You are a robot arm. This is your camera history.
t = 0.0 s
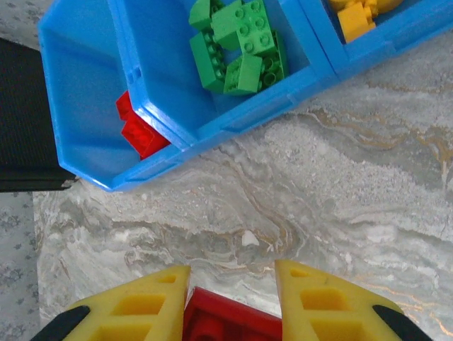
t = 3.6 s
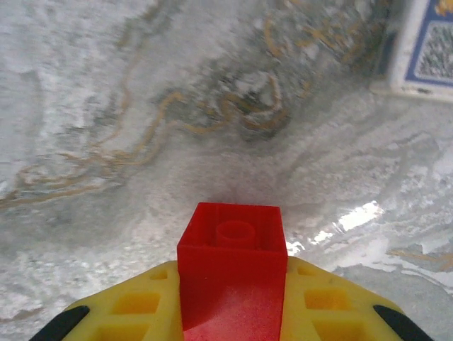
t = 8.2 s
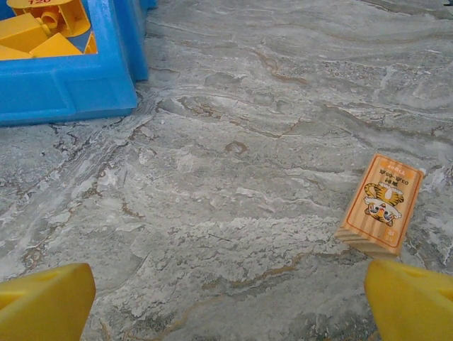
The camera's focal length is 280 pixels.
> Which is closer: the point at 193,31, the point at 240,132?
In the comparison between the point at 193,31 and the point at 240,132, the closer to the camera is the point at 240,132.
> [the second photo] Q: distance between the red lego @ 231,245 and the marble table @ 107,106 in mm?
A string stretched from the red lego @ 231,245 to the marble table @ 107,106 would measure 72 millimetres.
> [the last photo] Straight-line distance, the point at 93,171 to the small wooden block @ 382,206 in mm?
The distance of the point at 93,171 from the small wooden block @ 382,206 is about 178 millimetres.
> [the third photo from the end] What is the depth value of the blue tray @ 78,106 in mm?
The z-distance from the camera to the blue tray @ 78,106 is 364 millimetres.
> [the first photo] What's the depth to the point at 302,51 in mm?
Measured from the camera, the point at 302,51 is 281 millimetres away.
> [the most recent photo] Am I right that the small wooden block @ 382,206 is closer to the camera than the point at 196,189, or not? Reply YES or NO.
YES
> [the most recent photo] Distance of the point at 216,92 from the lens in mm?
The point at 216,92 is at a depth of 230 millimetres.
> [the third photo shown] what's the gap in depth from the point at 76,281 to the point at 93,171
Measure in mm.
The front-to-back separation from the point at 76,281 back to the point at 93,171 is 99 millimetres.
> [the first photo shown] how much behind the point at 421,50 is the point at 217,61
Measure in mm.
Taking the point at 421,50 as the reference, the point at 217,61 is farther away by 77 millimetres.
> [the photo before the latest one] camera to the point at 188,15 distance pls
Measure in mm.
The distance from the camera to the point at 188,15 is 96 millimetres.
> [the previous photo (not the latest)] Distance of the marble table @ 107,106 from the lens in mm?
The marble table @ 107,106 has a depth from the camera of 108 millimetres.
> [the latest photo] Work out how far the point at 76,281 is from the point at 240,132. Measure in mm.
A string stretched from the point at 76,281 to the point at 240,132 would measure 144 millimetres.
